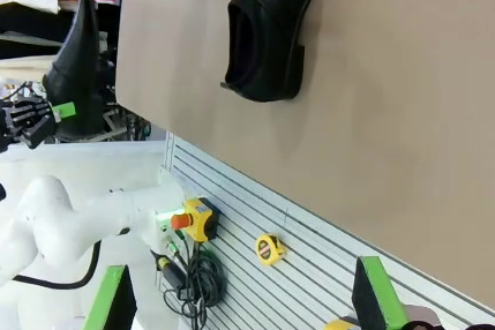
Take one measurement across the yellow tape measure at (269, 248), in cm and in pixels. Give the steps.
Actual span ≈ 6.1 cm
Opposite edges: (259, 236), (278, 260)
Apparent span = √((278 − 259)² + (260 − 236)²) = 31 px
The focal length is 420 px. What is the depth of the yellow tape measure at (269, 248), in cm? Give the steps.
Distance from the camera = focal length × actual span / apparent span = 420 × 6.1 / 31 = 82.6 cm
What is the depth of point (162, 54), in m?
0.874
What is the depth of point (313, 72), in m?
0.526
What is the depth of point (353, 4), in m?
0.461
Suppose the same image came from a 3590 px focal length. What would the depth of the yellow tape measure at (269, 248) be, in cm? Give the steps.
Distance from the camera = focal length × actual span / apparent span = 3590 × 6.1 / 31 = 706.4 cm
